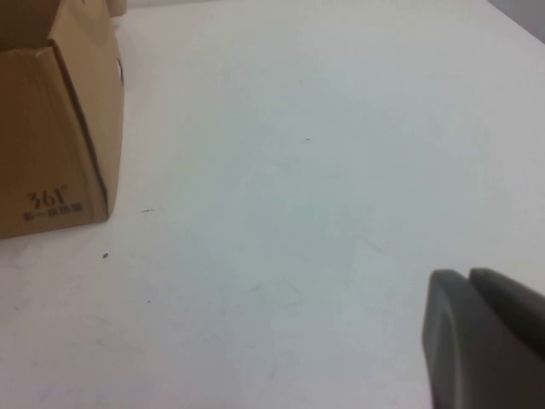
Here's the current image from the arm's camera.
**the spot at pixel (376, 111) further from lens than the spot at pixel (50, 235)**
yes

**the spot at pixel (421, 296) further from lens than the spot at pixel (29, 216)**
no

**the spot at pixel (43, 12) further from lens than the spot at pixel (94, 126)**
yes

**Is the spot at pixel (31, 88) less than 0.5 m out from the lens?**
yes

